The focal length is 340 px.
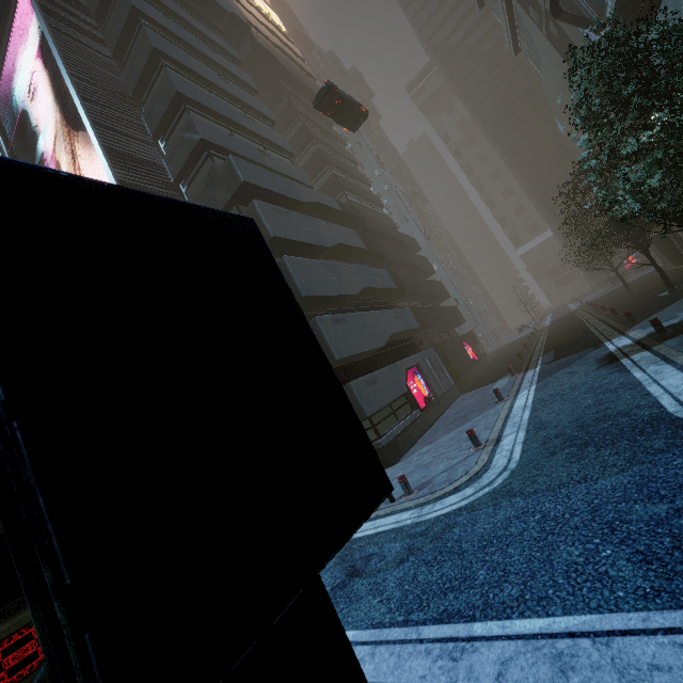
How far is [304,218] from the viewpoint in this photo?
17719 millimetres

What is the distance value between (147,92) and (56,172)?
23.9 metres

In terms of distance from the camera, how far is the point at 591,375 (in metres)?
10.9

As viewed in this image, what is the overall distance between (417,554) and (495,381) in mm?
15626

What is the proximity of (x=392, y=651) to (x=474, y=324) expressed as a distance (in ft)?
161

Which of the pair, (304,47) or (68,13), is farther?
(304,47)

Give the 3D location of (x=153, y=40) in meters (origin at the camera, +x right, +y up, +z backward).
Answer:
(-9.64, 15.44, -17.48)

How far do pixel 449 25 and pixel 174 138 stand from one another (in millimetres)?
74521

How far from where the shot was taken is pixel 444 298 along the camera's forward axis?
33781 millimetres

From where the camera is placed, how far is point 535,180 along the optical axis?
62.0 metres

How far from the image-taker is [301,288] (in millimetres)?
14117

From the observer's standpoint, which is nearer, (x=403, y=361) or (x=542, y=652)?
(x=542, y=652)

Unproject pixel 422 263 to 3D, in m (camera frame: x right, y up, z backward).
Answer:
(7.88, 7.67, -33.41)

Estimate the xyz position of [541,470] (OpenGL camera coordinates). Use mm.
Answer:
(3820, -2455, -6520)

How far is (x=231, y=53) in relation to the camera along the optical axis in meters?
25.0

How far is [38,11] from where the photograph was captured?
54.5ft

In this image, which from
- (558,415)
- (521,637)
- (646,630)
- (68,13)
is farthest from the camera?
(68,13)

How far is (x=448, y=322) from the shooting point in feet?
99.2

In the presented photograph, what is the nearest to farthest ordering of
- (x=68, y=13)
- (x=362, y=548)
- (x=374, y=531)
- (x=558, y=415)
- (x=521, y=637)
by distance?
(x=521, y=637) → (x=362, y=548) → (x=374, y=531) → (x=558, y=415) → (x=68, y=13)

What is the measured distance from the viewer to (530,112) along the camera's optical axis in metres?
60.0

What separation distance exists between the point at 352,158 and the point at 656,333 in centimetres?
3482

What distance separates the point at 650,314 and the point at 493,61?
6978cm

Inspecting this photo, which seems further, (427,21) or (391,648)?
(427,21)
